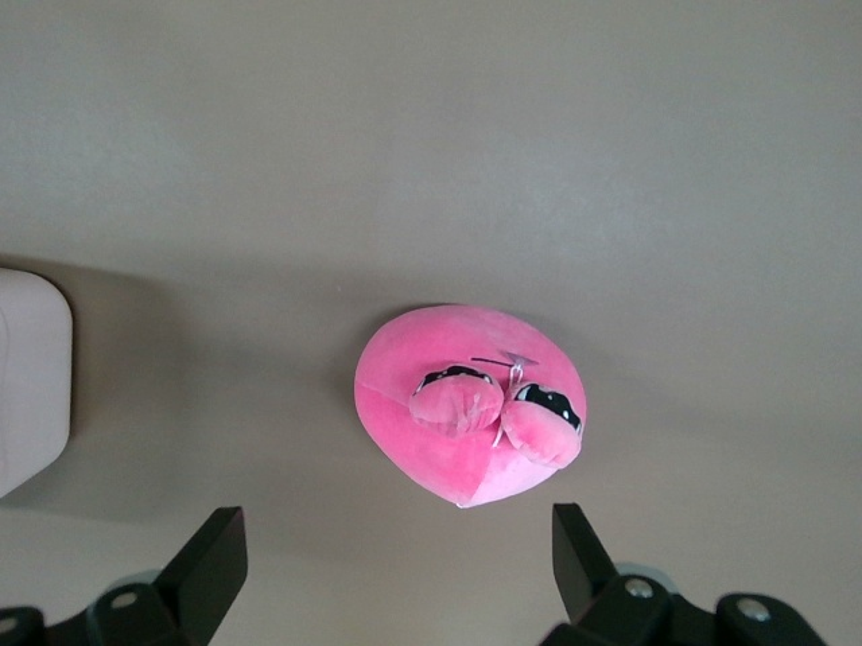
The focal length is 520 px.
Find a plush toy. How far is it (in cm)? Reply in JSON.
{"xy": [472, 400], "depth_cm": 30.0}
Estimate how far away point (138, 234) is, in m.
0.48
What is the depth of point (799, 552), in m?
0.51
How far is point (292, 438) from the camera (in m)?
0.51
